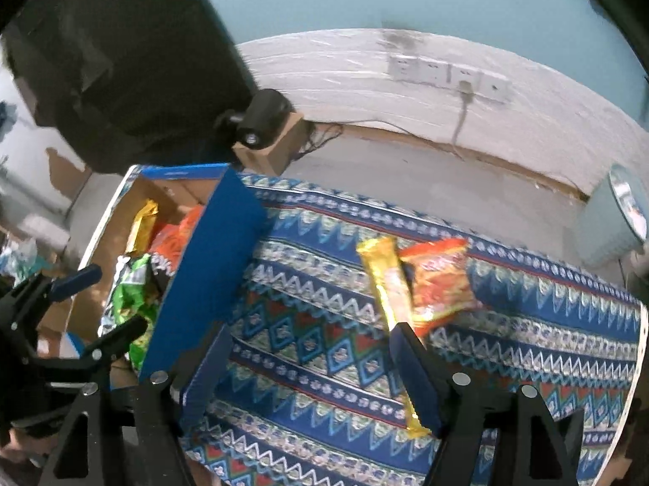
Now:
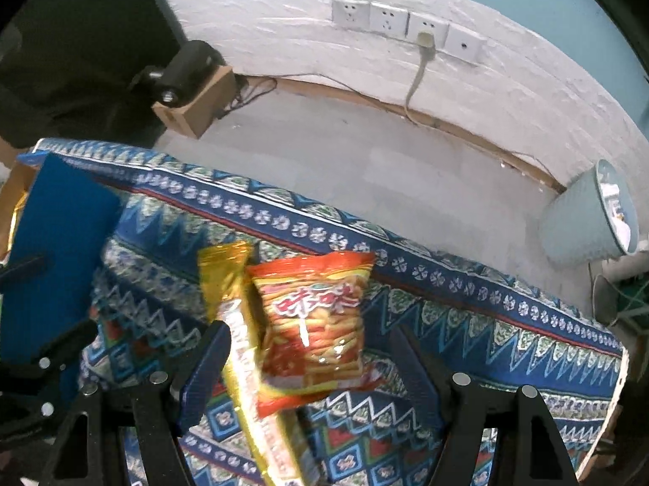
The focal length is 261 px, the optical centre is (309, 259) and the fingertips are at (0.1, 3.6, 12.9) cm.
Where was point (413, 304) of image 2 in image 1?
[490, 269]
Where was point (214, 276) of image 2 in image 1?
[377, 256]
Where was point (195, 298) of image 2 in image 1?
[352, 278]
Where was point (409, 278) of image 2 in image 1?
[487, 254]
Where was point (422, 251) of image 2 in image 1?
[491, 238]
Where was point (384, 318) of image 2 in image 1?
[474, 278]
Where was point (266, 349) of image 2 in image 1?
[416, 295]
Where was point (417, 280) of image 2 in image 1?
[491, 254]
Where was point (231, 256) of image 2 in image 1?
[385, 245]
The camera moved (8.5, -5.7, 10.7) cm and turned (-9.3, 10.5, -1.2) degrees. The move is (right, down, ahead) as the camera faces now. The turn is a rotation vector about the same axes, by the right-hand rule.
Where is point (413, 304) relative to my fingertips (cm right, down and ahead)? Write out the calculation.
Match in image 1: (490, 269)
Lens distortion: significant, but it mostly cancels in the depth
With the camera's turn undone = (490, 269) rotated by (9.3, -10.5, 1.2) degrees = (427, 230)
Disparity in y = 230 − 304 = -74 px
Pixels from centre = 230 − 259 = -29 px
Depth = (focal length × move down − pixels from centre × move ahead) / disparity = (261 × (-5.7) − (-29) × 10.7) / (-74) = (-1487.7 − (-310.3)) / (-74) = -1177.4 / (-74) = 15.9 cm
Right of the camera ≈ 6.8 cm
Down from the camera ≈ 2.9 cm
Offset = (right, down, depth) − fingertips = (6.8, 2.9, 15.9) − (0.1, 3.6, 12.9) = (6.7, -0.7, 3.0) cm
Is that point where the fingertips would close? no
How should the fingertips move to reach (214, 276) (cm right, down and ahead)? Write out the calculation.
Match in image 1: (377, 256)
Lens distortion: small
With the camera's turn undone = (377, 256) rotated by (9.3, -10.5, 1.2) degrees = (329, 215)
Disparity in x = 329 − 214 = 115 px
Pixels from centre = 329 − 309 = 20 px
Depth = (focal length × move right − pixels from centre × move ahead) / disparity = (261 × 8.5 − 20 × 10.7) / 115 = (2218.5 − 214) / 115 = 2004.5 / 115 = 17.4 cm
Right of the camera ≈ -6.7 cm
Down from the camera ≈ 1.2 cm
Offset = (right, down, depth) − fingertips = (-6.7, 1.2, 17.4) − (0.1, 3.6, 12.9) = (-6.8, -2.4, 4.5) cm
Is that point where the fingertips would close? no
